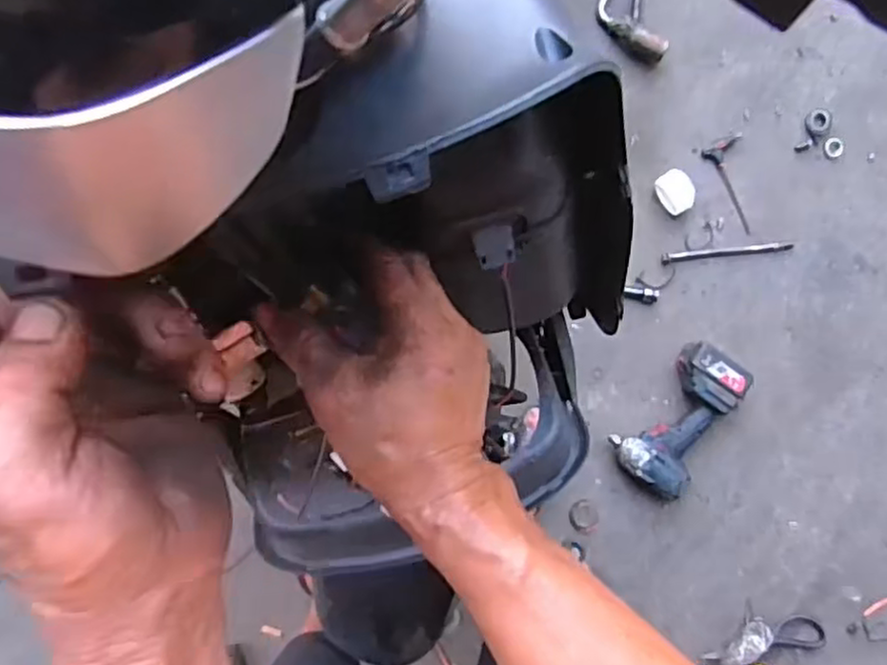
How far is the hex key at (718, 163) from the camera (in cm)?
122.1
